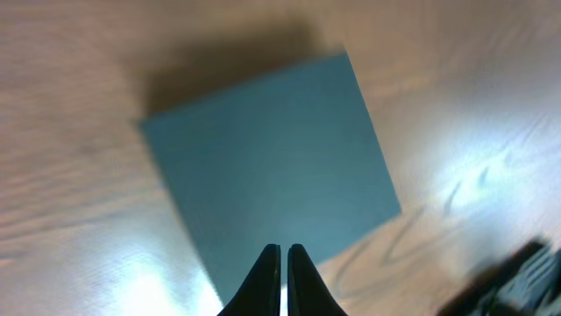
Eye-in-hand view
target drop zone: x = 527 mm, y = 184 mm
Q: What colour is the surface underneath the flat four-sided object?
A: The surface is brown.
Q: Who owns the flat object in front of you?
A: I can't tell from a photo.
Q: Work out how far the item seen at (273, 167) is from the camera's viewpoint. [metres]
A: ~0.26 meters
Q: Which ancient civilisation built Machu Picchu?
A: The Inca.
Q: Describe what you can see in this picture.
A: A plain, dark blue-grey four-sided object lies on a shiny brown wood-look surface, with black gripper tips at the bottom edge and another dark object at the lower right.
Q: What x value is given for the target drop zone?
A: The x value for the target drop zone is 527 mm.
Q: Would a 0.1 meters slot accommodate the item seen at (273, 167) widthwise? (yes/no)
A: No
